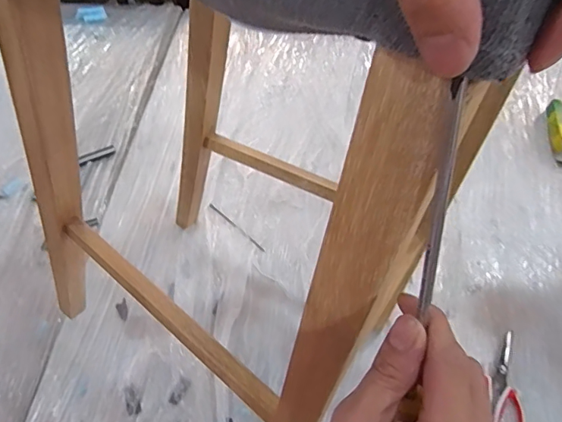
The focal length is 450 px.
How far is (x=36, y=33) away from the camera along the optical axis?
396 mm

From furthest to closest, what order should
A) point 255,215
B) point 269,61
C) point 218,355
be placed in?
point 269,61 > point 255,215 > point 218,355

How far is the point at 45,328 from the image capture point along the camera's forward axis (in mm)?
826

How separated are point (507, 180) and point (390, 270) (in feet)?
2.711

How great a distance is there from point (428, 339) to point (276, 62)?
102.9 centimetres

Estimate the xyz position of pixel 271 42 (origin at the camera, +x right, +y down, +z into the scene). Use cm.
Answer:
(-2.5, -43.4, 117.3)

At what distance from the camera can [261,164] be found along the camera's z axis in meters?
0.737

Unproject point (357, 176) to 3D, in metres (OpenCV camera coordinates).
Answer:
(0.038, -0.017, 0.227)

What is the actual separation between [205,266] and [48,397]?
0.354m

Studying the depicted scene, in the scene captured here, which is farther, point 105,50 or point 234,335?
point 105,50

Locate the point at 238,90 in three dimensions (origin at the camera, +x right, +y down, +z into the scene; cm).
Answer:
(-10.3, -29.1, 109.2)

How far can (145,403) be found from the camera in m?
0.763

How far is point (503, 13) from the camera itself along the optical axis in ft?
0.499

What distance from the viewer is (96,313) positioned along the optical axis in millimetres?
843

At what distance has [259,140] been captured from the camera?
1032 millimetres

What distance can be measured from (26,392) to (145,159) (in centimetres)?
51.6

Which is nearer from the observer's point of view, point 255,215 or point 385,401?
point 385,401

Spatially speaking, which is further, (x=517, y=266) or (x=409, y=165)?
(x=517, y=266)

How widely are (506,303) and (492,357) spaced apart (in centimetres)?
10.7

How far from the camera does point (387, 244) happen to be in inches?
9.43

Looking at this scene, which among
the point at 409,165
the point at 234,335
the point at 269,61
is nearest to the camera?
the point at 409,165

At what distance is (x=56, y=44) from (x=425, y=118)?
368 millimetres

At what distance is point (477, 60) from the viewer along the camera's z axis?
0.162m
